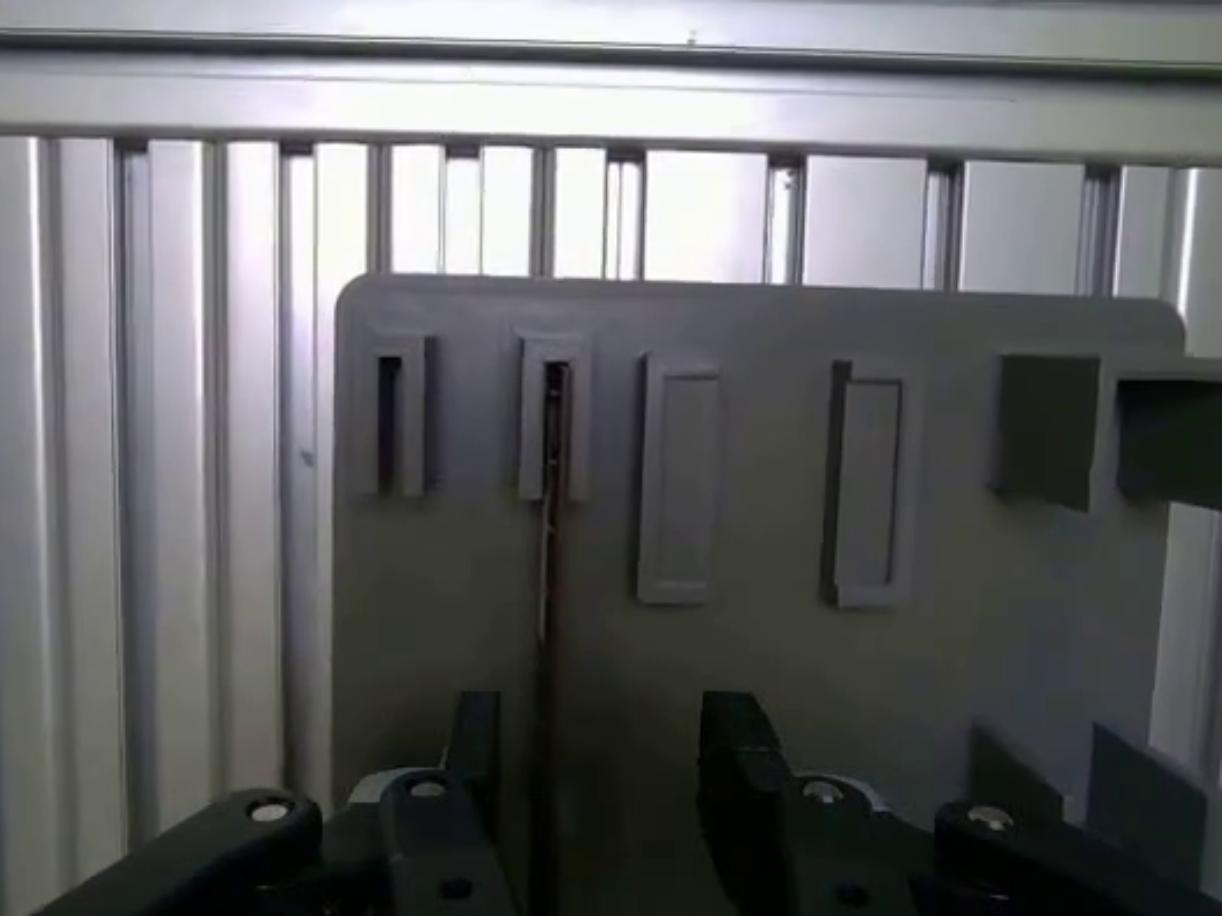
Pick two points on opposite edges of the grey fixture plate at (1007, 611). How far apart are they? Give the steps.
Real size ≈ 20.5 cm
Edge pixels: (336, 613), (1156, 636)
Size in the image = √((1156 − 336)² + (636 − 613)²) = 820 px
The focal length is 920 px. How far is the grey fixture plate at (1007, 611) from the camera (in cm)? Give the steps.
Distance from the camera = focal length × real size ÷ size in the image = 920 × 20.5 ÷ 820 = 23.0 cm
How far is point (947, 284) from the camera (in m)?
0.225
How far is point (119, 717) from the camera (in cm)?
23.1
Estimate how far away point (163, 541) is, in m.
0.227
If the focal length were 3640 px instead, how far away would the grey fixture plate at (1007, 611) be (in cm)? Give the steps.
Distance from the camera = focal length × real size ÷ size in the image = 3640 × 20.5 ÷ 820 = 91.0 cm
